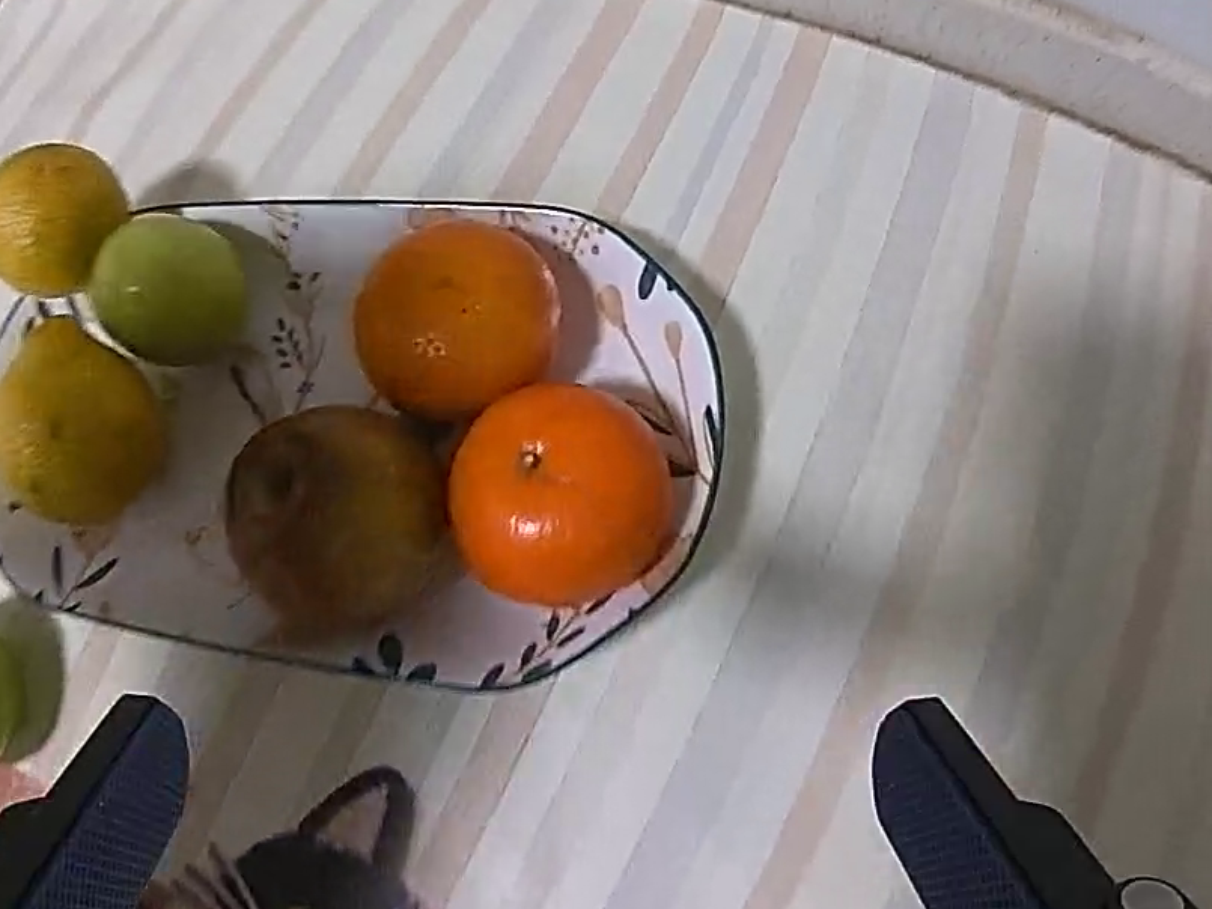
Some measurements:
> Is the oval patterned plate at pixel column 160, row 574's pixel x-coordinate less than half the image width?
yes
> In a top-to-bottom list of what's in the photo, would the green apple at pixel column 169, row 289 be placed ahead of the brownish fruit at pixel column 336, row 506?
yes
> If the photo were flipped upside down, which of the brownish fruit at pixel column 336, row 506 or the green apple would end up nearer the bottom edge?
the green apple
> If this photo were turned upside down, would the brownish fruit at pixel column 336, row 506 show up to the left or right of the yellow fruit at pixel column 51, row 200?
left
